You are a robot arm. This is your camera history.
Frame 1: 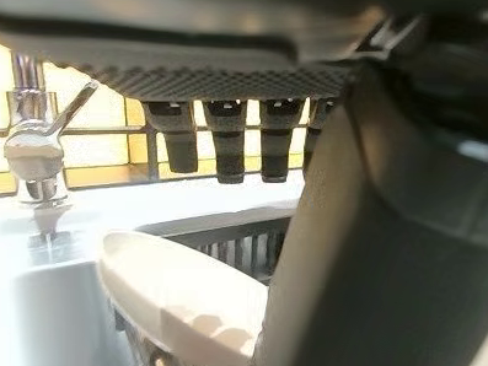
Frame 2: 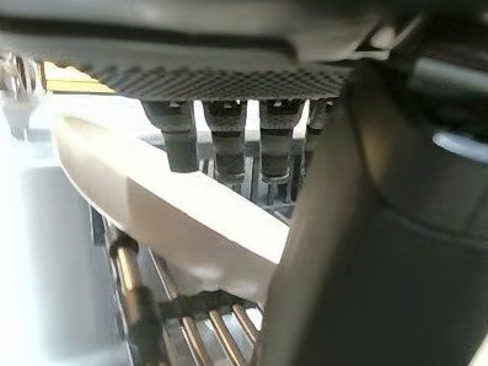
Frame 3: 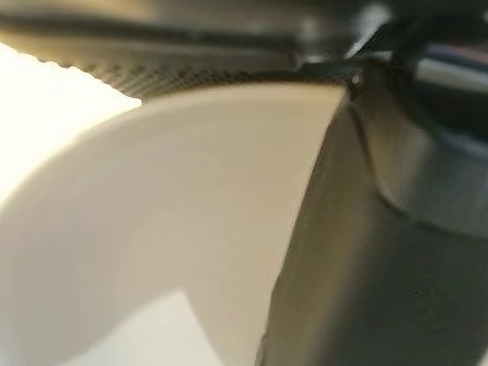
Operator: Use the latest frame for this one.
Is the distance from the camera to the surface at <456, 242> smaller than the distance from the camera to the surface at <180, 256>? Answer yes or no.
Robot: yes
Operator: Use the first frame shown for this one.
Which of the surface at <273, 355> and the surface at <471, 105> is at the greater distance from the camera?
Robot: For the surface at <273, 355> versus the surface at <471, 105>, the deeper object is the surface at <273, 355>.
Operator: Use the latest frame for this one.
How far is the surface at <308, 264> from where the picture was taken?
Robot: Measured from the camera, the surface at <308, 264> is 6.5 cm away.
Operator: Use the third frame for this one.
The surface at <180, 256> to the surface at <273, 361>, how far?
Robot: A string stretched from the surface at <180, 256> to the surface at <273, 361> would measure 5.9 cm.
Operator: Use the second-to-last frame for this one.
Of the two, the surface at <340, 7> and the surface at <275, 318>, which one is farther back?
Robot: Between the surface at <340, 7> and the surface at <275, 318>, the greater distance from the camera belongs to the surface at <275, 318>.
